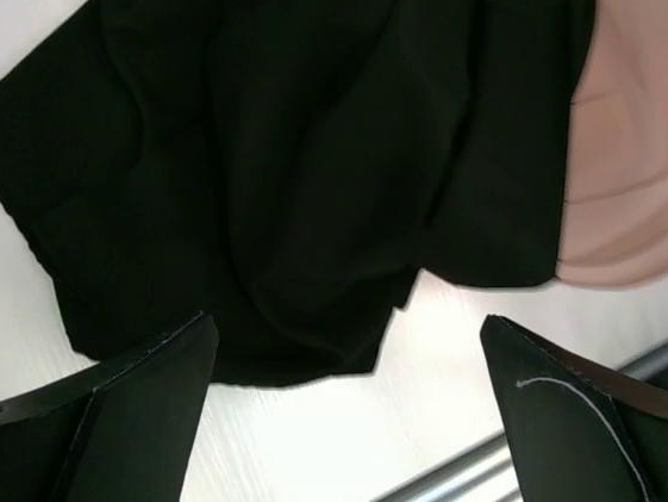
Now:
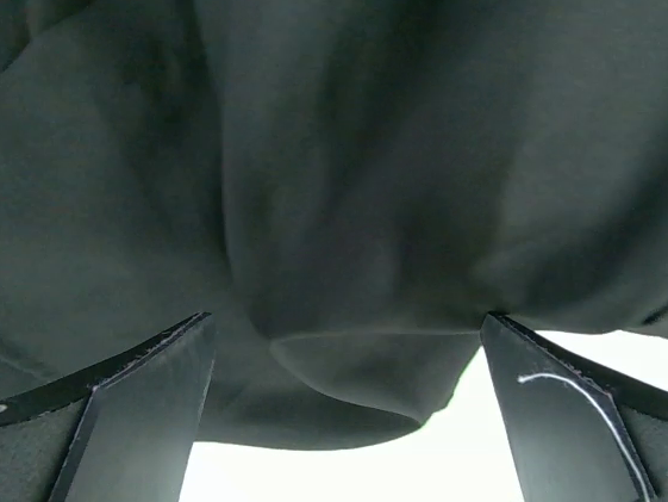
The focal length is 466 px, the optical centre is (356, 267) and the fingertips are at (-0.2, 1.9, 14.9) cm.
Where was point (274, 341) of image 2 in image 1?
[255, 284]
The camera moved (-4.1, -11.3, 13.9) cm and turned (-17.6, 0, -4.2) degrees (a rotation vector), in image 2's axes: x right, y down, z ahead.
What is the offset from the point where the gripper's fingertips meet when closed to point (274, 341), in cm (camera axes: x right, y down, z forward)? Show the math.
Match in image 1: (255, 284)
Lens distortion: small
Without the rotation = (255, 284) rotated by (17.6, 0, 4.2) degrees = (255, 130)
Disparity in y = 130 − 341 = -211 px
Pixels from centre = 130 − 267 = -137 px
Depth = (focal length × move down − pixels from centre × move ahead) ÷ disparity = (466 × (-11.3) − (-137) × 13.9) ÷ (-211) = (-5265.8 − (-1904.3)) ÷ (-211) = -3361.5 ÷ (-211) = 15.9 cm
Right of the camera = (x − centre x) × depth ÷ focal length = (274 − 356) × 15.9 ÷ 466 = -2.8 cm
Down from the camera = (y − centre y) × depth ÷ focal length = (341 − 267) × 15.9 ÷ 466 = 2.5 cm
From the fingertips = (right, down, depth) − fingertips = (-2.8, 2.5, 15.9) − (-0.2, 1.9, 14.9) = (-2.6, 0.6, 1.0) cm
Would closing now pinch that exact spot? maybe
